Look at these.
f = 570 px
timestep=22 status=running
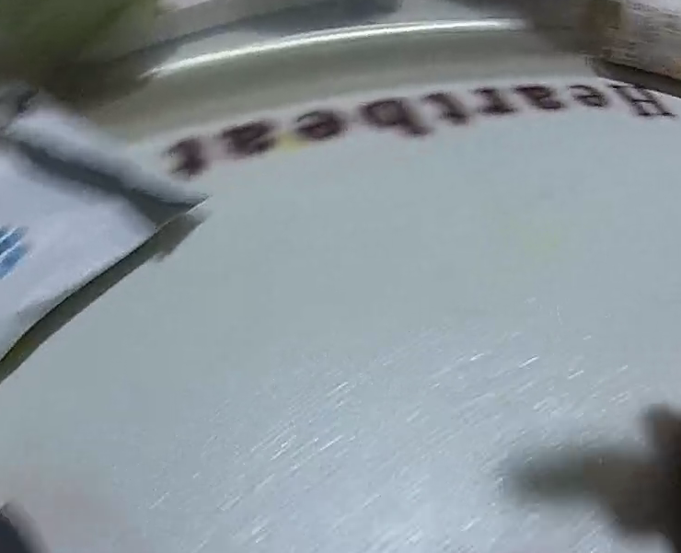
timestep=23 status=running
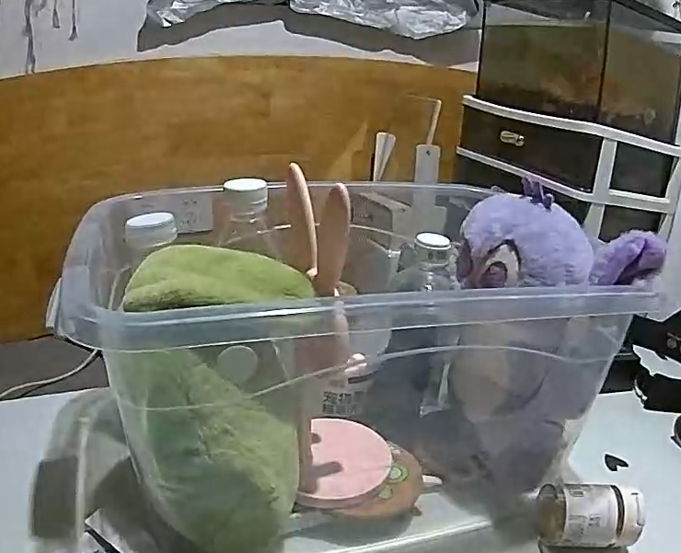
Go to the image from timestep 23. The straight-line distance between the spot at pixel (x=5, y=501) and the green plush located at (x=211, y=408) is twenty-six centimetres.
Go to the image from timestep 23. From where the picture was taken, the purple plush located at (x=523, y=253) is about thirty-six centimetres away.
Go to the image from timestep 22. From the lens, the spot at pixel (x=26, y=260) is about fourteen centimetres away.
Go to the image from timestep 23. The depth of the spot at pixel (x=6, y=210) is ninety-six centimetres.
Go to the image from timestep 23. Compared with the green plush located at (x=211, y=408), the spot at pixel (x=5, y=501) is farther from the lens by ten centimetres.
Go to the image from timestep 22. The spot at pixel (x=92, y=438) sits twelve centimetres from the camera.
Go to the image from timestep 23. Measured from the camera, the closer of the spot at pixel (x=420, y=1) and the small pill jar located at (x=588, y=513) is the small pill jar located at (x=588, y=513).
